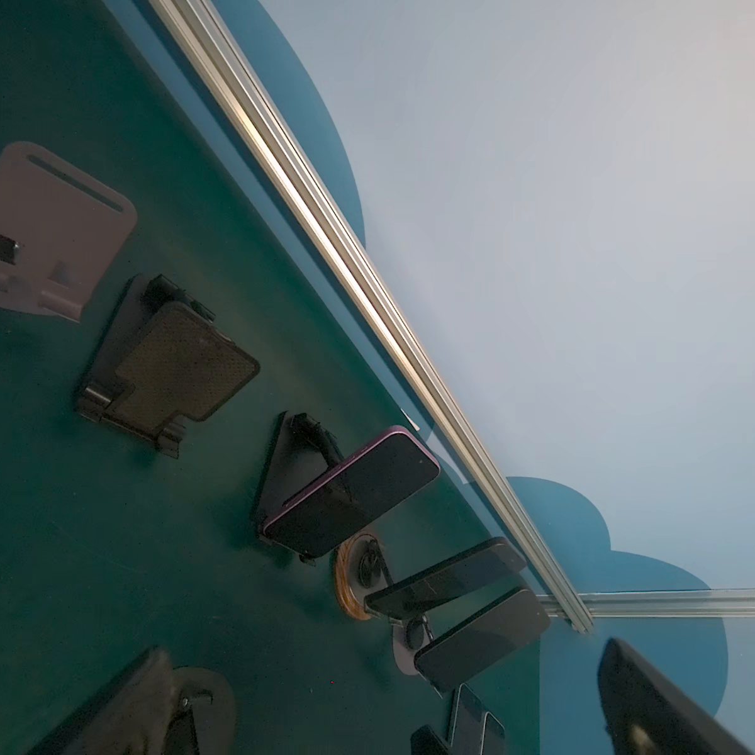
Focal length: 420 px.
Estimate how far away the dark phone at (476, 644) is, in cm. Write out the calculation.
True size ≈ 14.3 cm
Edge pixels: (425, 678), (540, 603)
Size in pixels = √((540 - 425)² + (678 - 603)²) = 137 px
Distance from the camera = focal length × true size / size in pixels = 420 × 14.3 / 137 = 43.8 cm
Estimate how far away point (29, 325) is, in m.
0.263
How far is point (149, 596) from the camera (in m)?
0.287
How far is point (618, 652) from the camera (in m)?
0.086
